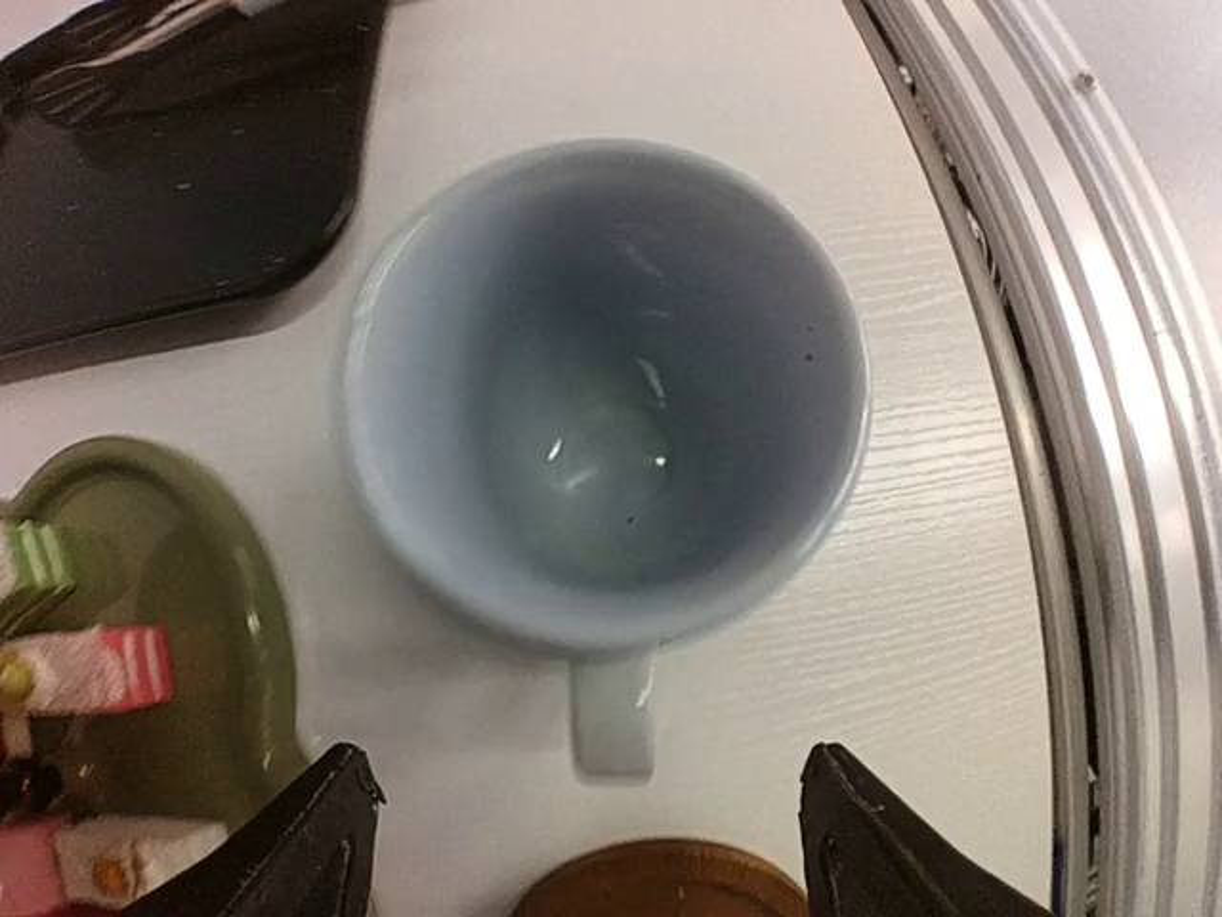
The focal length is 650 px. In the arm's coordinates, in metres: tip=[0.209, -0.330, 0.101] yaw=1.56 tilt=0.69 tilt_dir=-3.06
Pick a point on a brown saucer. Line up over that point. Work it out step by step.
Brown saucer: pixel (676, 877)
Going straight down, the gripper lands at: (616, 700)
Offset right in the image: about 0.019 m
Offset up in the image: about -0.056 m
Image right, in the arm's axes = (cos(yaw), sin(yaw)) = (cos(1.56), sin(1.56)) = (0.011, 1.000)
Image up, in the arm's axes = (-sin(yaw), cos(yaw)) = (-1.000, 0.011)
Move = offset right * image right + offset up * image up = 0.019 * (0.011, 1.000) + (-0.056) * (-1.000, 0.011) = (0.056, 0.018) m
New position = tip + move = (0.209, -0.330) + (0.056, 0.018) = (0.265, -0.312) m
Distance to move = sqrt(0.056^2 + 0.018^2) = 0.059 m
Lined up already (within 0.02 m)? 0.059 >= 0.02, so no
